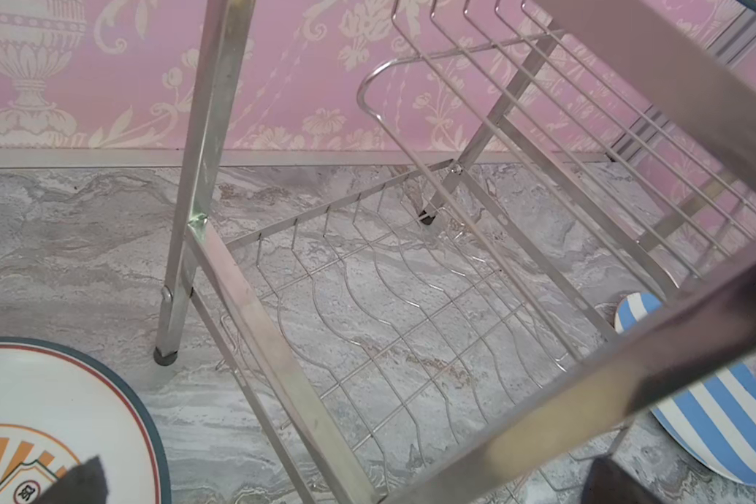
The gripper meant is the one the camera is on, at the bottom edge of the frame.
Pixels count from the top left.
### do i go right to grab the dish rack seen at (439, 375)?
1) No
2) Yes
2

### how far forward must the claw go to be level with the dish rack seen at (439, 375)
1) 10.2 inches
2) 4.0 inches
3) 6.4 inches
1

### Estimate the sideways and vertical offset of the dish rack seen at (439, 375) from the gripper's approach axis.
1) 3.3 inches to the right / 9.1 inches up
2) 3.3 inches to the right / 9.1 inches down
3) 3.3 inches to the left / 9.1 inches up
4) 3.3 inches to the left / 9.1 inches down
2

